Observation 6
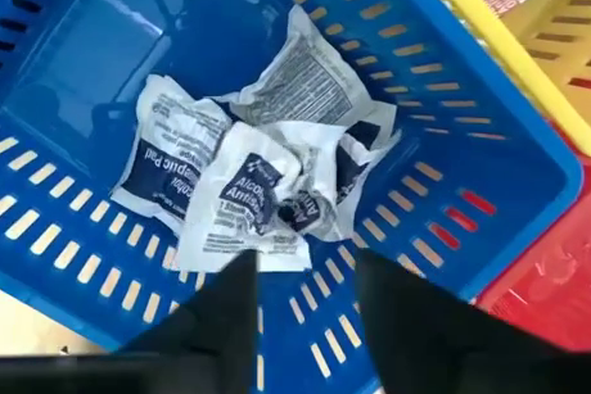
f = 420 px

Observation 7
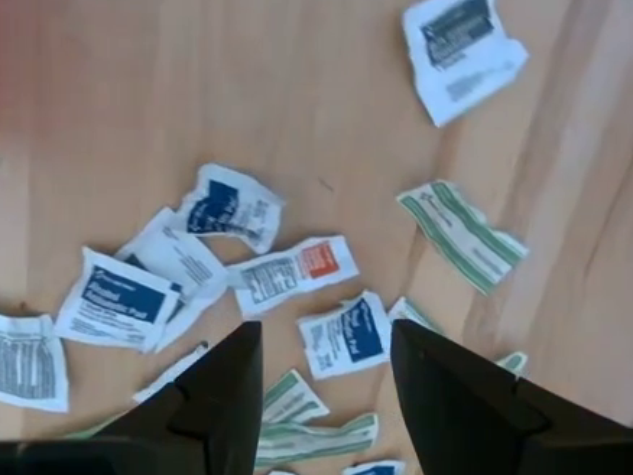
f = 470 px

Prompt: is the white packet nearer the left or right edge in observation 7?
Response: left

